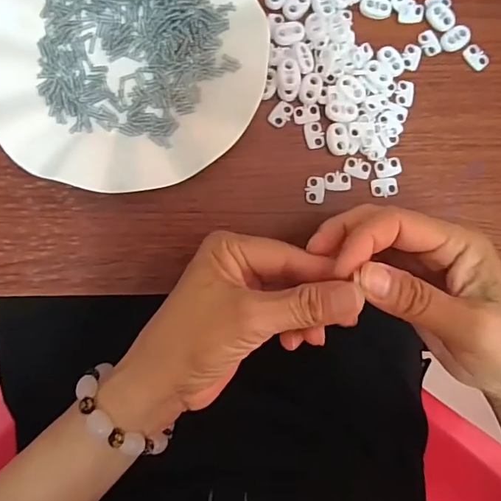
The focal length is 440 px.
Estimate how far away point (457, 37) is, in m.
0.321
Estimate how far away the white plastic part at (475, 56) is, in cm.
32.6
